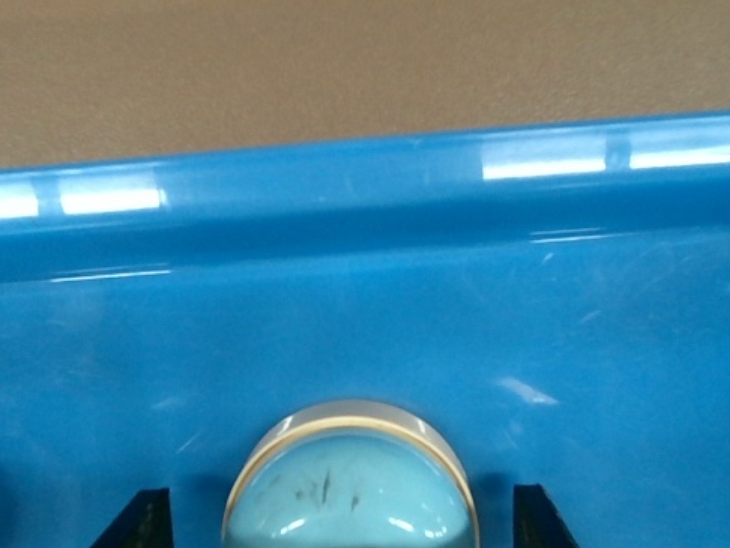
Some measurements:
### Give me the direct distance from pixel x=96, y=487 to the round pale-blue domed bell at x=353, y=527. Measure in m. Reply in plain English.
Best guess: 0.079 m.

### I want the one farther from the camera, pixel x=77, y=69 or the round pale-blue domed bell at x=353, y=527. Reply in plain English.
Pixel x=77, y=69 is more distant.

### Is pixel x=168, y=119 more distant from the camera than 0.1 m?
Yep

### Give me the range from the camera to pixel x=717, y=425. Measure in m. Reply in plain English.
About 0.150 m from the camera.

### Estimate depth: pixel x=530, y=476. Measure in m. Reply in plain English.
I'd estimate 0.153 m.

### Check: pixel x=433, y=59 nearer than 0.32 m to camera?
Yep

